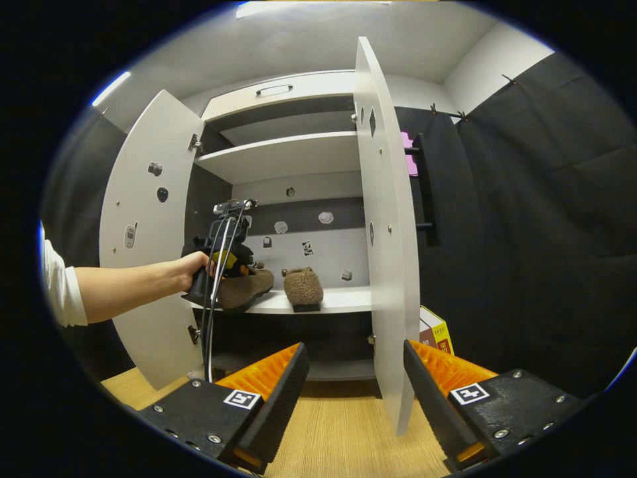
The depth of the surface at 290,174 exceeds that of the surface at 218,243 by 0.365 metres.
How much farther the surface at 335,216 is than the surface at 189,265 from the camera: 0.427 metres.
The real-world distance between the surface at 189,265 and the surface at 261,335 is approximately 0.526 metres.
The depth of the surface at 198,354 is 0.448 metres.
